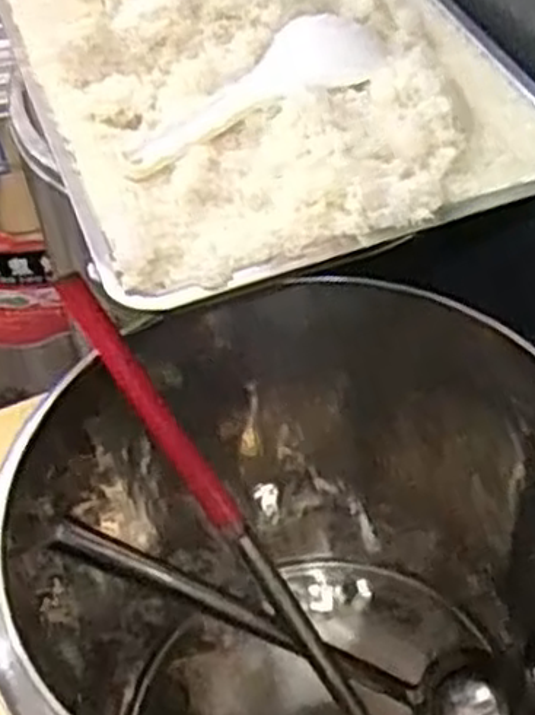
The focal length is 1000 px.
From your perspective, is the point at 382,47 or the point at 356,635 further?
the point at 356,635

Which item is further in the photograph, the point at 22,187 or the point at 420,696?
the point at 22,187

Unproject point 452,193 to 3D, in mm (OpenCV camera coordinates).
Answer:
(141, -125, 749)

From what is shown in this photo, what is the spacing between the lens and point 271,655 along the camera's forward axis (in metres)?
1.184

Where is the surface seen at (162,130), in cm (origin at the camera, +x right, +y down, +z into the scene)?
(-8.5, -18.5, 81.5)

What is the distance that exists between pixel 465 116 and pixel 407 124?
5.2 centimetres

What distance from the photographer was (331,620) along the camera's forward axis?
118.1 cm

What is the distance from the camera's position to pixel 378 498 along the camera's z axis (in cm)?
112.4

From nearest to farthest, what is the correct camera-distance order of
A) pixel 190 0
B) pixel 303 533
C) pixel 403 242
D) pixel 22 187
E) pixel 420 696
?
pixel 403 242, pixel 190 0, pixel 420 696, pixel 303 533, pixel 22 187

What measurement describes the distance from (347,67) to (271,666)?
0.704 meters

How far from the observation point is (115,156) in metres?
0.780

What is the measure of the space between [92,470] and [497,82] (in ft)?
1.661

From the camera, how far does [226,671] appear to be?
1.173 metres

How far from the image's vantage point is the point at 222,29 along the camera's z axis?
853mm

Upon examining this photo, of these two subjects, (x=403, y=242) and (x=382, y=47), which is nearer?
(x=403, y=242)

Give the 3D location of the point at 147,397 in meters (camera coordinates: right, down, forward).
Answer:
(-0.094, 0.031, 0.803)

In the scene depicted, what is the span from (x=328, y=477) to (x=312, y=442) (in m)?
0.049

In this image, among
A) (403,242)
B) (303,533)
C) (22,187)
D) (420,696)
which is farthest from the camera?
(22,187)

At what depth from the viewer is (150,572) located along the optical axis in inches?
32.55

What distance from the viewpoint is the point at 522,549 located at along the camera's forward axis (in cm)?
111.2

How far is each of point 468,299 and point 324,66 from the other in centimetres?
22.4

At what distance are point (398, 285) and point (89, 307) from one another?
24.2cm

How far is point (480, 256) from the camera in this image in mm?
770
